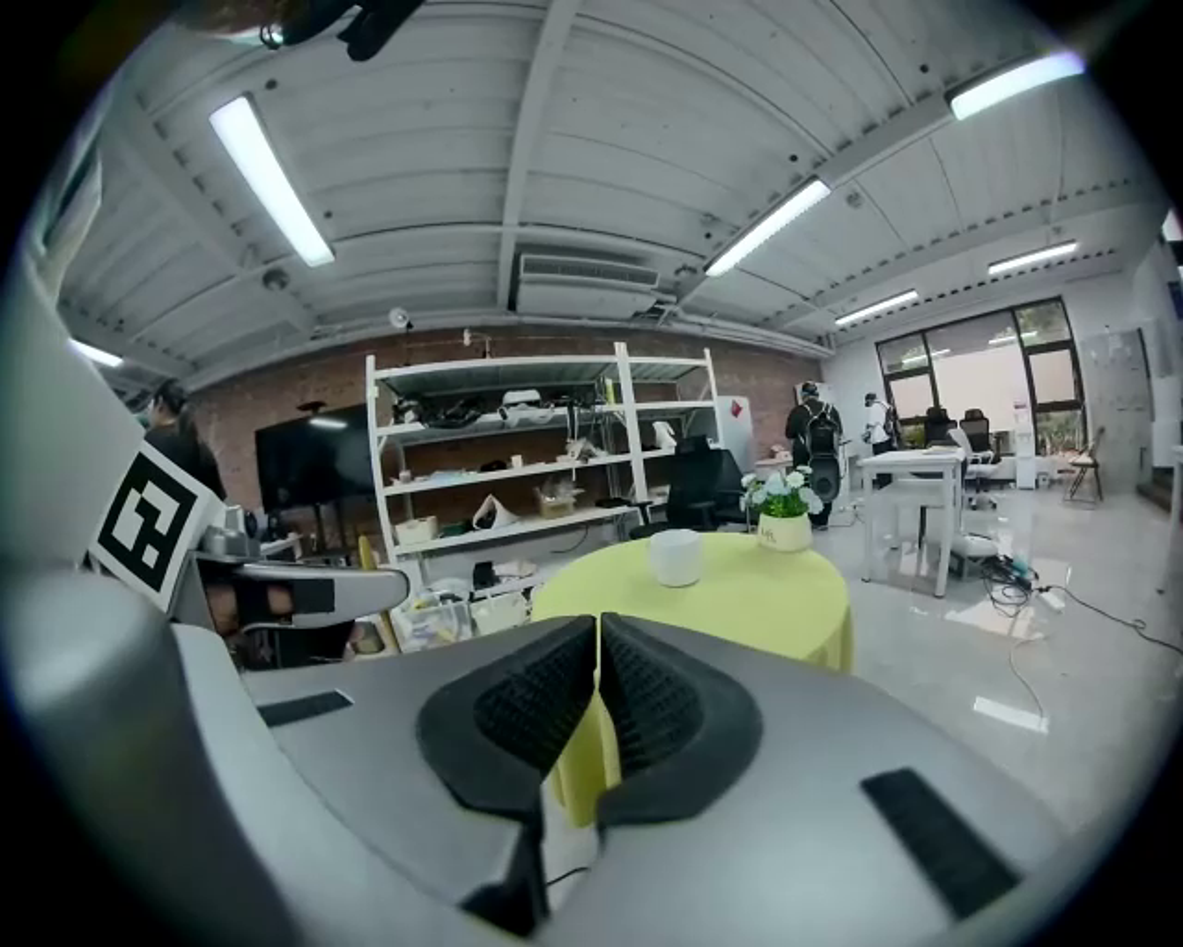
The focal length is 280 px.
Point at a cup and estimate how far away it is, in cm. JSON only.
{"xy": [679, 555], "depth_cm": 52.4}
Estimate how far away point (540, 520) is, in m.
2.29
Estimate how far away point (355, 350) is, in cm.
225.1
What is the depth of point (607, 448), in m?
3.06
